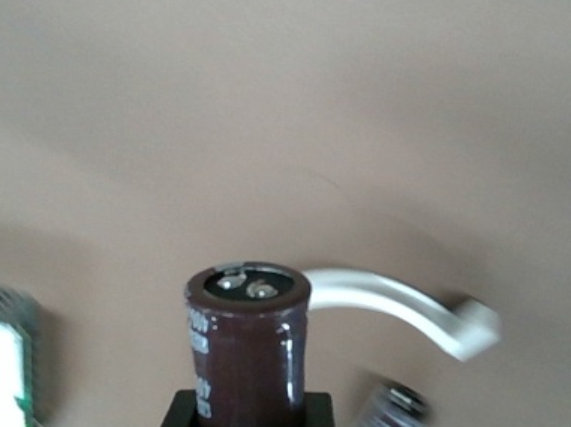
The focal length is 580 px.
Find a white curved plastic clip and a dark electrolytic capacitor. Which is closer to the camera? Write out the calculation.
White curved plastic clip: at (465, 331), depth: about 30.6 cm
Dark electrolytic capacitor: at (248, 307), depth: about 12.7 cm
Compare the depths: 12.7 < 30.6
Answer: dark electrolytic capacitor
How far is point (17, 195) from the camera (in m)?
0.349
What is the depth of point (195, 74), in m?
0.306
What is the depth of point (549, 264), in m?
0.305
